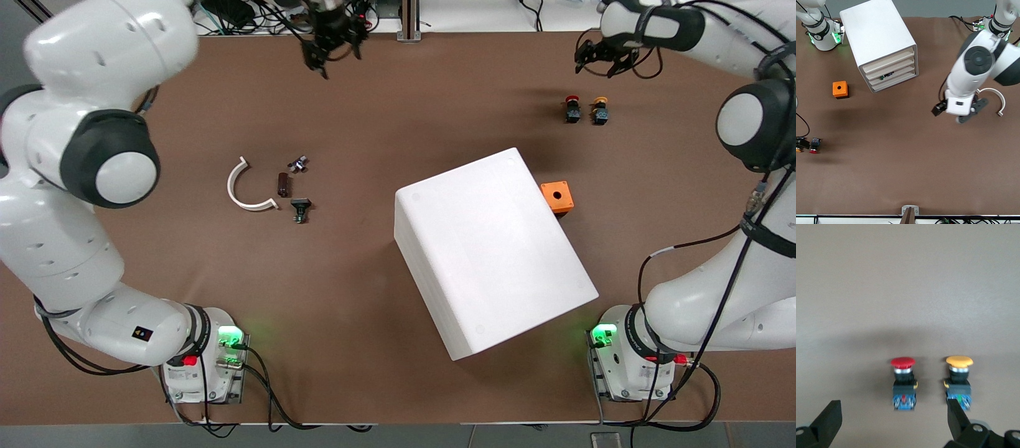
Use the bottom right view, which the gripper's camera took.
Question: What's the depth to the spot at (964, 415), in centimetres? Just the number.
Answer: 11.9

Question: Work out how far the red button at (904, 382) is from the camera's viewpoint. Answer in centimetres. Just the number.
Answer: 27.4

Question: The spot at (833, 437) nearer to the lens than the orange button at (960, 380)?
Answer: Yes

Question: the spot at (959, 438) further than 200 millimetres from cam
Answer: No

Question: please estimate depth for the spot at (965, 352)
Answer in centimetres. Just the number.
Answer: 28.3

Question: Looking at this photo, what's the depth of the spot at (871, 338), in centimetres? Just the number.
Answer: 29.4

